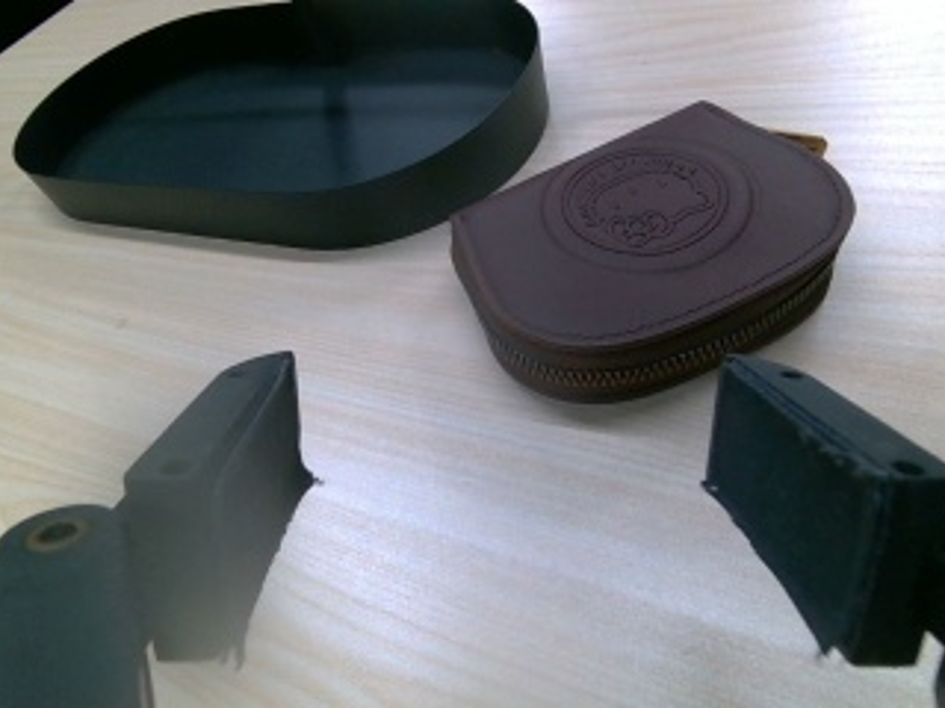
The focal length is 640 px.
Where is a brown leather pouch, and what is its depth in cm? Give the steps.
Location: (642, 261)
Edge pixels: (488, 333), (838, 174)
Apparent size = √((838 − 488)² + (333 − 174)²) = 384 px
True size ≈ 10.7 cm
Distance = focal length × true size / apparent size = 640 × 10.7 / 384 = 17.8 cm
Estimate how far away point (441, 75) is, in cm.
31.7
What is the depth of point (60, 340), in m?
0.267
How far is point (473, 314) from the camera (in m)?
0.216
